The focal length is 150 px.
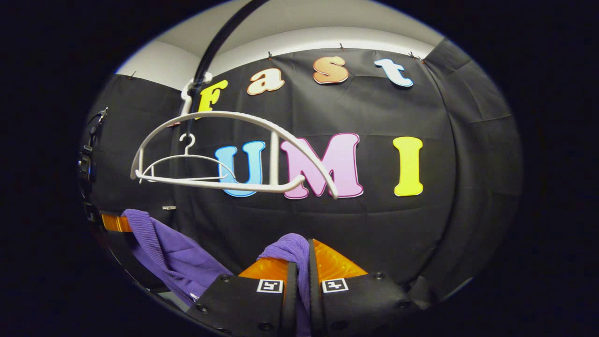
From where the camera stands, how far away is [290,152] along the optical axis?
2.095ft

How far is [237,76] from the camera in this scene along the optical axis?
2.403 feet

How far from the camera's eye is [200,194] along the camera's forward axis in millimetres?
778

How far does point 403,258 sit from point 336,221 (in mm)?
457

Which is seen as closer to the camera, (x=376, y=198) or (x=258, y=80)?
(x=376, y=198)

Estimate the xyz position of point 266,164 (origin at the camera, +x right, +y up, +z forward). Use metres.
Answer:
(-0.149, 0.036, 0.656)

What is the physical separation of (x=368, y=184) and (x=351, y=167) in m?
0.109

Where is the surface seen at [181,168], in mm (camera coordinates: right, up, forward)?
(-824, 26, 796)

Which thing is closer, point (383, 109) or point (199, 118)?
point (383, 109)

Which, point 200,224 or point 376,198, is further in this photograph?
point 200,224

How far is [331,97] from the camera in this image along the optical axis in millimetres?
605

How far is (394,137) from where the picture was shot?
534 mm

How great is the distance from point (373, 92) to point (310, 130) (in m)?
0.388

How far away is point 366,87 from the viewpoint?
1.855 ft

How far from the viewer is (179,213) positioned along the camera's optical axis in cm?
76.8

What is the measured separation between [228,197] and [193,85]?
2.229 feet

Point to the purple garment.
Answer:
(292,247)

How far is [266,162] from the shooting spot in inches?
25.84
